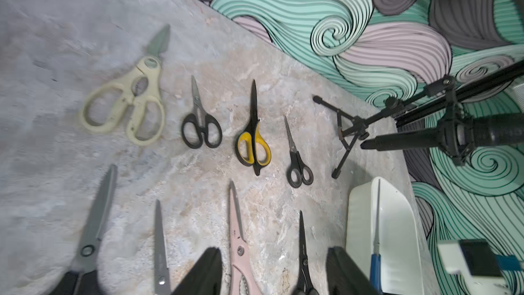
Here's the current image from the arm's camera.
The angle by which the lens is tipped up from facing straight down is 37°.
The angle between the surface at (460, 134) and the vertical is 52°.
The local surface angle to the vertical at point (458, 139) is 53°.
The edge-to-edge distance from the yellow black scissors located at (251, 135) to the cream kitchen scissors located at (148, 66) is 108 mm.
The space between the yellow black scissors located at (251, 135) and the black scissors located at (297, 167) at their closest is 49 mm.
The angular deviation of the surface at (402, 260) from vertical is 9°.
